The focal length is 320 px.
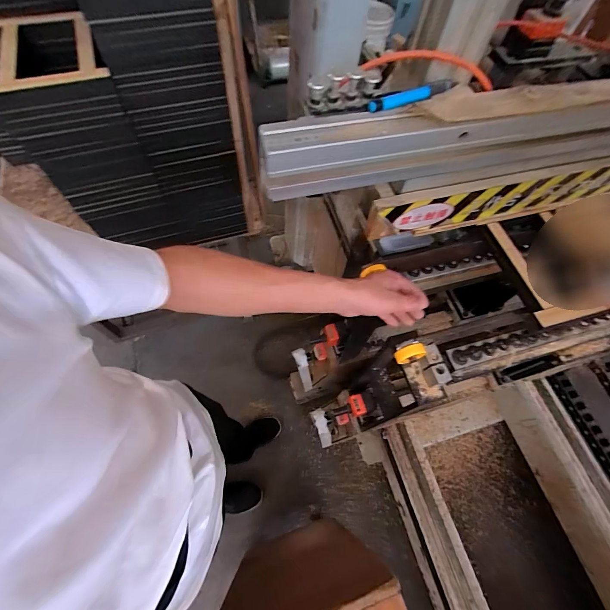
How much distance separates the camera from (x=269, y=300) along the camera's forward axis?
1.460 feet

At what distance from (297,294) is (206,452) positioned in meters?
0.261

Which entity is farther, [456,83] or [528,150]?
[528,150]

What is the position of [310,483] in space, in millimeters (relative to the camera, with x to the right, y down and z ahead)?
(22, 738, 1334)

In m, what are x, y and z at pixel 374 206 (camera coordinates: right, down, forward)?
(0.106, -0.149, 0.490)

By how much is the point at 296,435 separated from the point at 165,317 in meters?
0.814

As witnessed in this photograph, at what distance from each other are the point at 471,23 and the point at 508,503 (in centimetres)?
169.6

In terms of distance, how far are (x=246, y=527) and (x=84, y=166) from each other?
130.5 cm

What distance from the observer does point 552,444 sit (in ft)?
4.006

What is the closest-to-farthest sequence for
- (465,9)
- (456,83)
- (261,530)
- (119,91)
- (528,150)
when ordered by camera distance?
(465,9)
(456,83)
(528,150)
(119,91)
(261,530)

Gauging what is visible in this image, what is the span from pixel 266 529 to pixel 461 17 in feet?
4.978

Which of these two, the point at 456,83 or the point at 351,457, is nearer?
the point at 456,83

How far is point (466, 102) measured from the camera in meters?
0.380

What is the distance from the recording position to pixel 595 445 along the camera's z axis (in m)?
1.364

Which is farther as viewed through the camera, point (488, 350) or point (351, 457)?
point (351, 457)

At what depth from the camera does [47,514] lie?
0.188 m

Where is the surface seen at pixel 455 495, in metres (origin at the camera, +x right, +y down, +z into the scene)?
(0.641, 0.810, 1.378)

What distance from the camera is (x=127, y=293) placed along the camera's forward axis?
30.8 centimetres

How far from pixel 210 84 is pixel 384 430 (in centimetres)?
111.8

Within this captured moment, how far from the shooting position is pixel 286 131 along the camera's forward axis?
0.347m

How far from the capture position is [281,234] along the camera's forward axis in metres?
2.049

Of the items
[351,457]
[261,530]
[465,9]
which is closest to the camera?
[465,9]

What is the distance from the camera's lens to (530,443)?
4.313 ft
